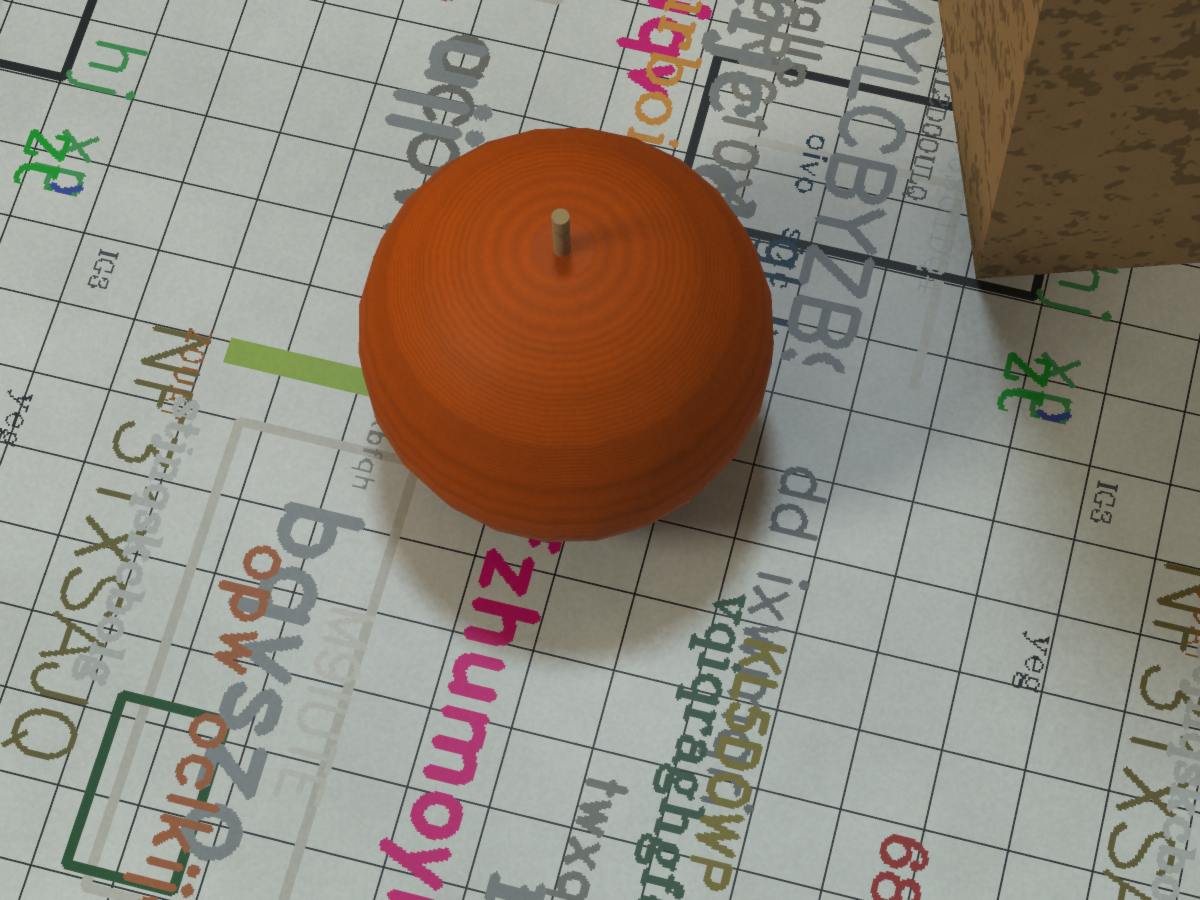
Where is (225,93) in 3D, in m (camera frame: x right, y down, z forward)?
(-0.062, -0.059, 0.497)

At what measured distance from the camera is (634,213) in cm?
42.5

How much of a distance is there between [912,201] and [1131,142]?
0.053 m

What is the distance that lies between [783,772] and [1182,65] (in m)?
0.120

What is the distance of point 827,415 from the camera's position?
1.555 feet

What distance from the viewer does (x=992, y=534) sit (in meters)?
0.466

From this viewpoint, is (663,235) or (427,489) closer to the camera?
(663,235)

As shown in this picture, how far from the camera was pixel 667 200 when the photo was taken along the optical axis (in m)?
0.429

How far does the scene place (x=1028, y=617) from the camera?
46.0 cm

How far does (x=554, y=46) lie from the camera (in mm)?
500

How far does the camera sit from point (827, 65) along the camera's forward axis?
49.8cm

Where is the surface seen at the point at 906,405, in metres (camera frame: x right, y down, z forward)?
(0.049, -0.007, 0.474)

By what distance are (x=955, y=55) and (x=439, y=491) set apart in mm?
118

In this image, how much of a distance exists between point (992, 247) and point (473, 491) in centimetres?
9.8

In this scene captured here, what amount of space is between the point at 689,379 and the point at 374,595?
70mm

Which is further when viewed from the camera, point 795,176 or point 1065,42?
point 795,176

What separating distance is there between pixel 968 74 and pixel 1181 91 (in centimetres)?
5.2

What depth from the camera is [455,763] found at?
45.2 cm

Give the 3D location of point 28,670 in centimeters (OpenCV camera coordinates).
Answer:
(-8.8, 3.4, 45.9)

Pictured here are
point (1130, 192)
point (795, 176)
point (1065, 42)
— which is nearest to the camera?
point (1065, 42)

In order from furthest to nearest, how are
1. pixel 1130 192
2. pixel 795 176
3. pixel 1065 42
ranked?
pixel 795 176 → pixel 1130 192 → pixel 1065 42

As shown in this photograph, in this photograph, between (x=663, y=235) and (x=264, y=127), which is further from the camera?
(x=264, y=127)

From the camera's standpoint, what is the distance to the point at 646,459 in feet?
1.398
